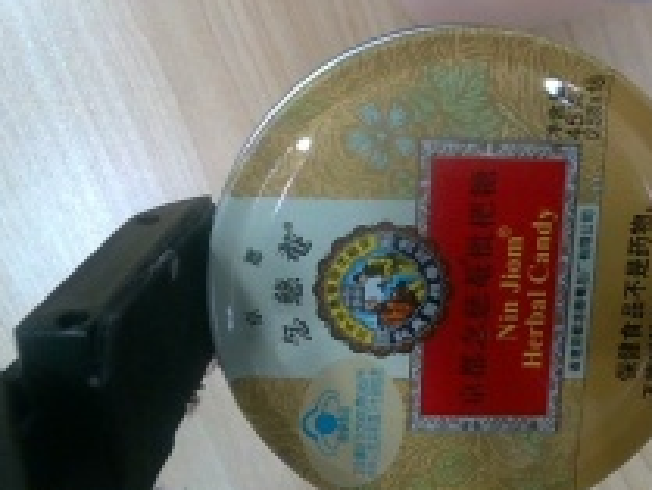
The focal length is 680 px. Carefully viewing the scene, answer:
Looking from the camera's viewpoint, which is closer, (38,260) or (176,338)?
(176,338)

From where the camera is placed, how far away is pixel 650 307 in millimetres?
83

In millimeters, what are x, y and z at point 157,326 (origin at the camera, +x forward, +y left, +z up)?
(79, 19, -9)

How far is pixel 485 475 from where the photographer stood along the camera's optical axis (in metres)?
0.09

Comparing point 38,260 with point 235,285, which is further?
point 38,260

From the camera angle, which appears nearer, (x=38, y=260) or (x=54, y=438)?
(x=54, y=438)

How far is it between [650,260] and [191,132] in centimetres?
17.8

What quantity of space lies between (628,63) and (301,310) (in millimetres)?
203

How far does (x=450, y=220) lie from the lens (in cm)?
8.2

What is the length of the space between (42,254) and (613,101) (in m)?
0.21

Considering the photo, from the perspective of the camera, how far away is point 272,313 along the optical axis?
3.39 inches

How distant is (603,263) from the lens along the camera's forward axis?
3.24 inches

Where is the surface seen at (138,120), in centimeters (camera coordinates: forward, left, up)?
(23.1, 6.2, 4.2)

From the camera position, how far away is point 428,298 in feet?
0.28

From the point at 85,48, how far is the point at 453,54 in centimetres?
18.0

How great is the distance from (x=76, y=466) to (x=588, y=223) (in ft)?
0.21

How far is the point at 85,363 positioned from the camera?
68 mm

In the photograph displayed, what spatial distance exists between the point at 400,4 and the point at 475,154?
165 millimetres

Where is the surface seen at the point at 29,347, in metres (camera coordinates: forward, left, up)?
(0.067, 0.028, -0.010)

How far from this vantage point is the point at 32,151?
0.23 metres

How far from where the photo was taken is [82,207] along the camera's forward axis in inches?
9.27
